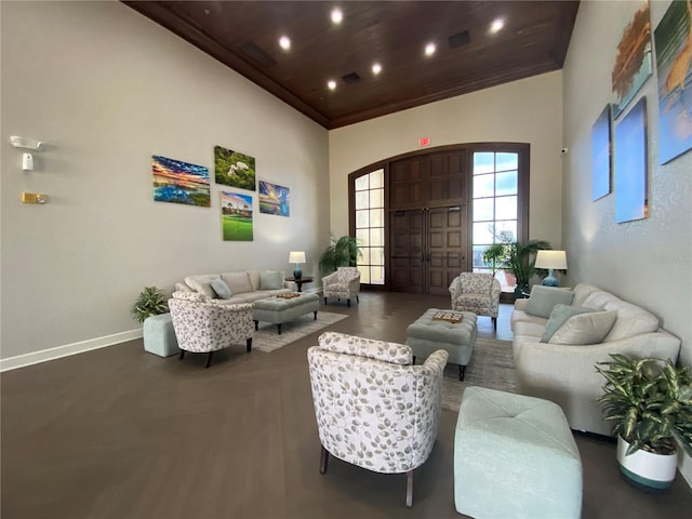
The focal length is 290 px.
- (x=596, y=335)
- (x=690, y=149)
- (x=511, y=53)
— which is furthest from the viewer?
(x=511, y=53)

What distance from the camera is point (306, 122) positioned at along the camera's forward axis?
308 inches

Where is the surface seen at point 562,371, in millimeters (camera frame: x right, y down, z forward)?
(1476, 762, 1947)

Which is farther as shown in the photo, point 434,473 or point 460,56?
point 460,56

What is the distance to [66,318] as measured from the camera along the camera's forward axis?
353cm

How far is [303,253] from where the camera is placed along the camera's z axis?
6.67 meters

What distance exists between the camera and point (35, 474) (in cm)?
168

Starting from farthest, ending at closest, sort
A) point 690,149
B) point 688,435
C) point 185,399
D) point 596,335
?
point 185,399, point 596,335, point 690,149, point 688,435

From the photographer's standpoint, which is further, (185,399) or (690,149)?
(185,399)

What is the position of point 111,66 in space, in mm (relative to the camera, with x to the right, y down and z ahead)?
(-3223, -2658, 3938)

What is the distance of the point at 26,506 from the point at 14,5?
4866 mm

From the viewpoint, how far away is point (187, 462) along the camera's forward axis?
5.78ft

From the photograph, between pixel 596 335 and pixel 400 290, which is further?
pixel 400 290

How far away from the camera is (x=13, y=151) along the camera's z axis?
317 centimetres

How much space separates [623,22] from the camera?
268 centimetres

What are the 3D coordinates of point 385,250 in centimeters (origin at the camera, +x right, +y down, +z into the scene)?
(112, -26, 813)

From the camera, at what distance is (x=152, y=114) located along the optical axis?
174 inches

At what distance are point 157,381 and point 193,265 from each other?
2.57 m

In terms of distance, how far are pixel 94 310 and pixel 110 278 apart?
0.45 m

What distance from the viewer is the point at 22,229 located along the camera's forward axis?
126 inches

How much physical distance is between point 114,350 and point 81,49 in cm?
389

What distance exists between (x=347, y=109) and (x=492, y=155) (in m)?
3.92

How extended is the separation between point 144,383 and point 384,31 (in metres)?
5.98
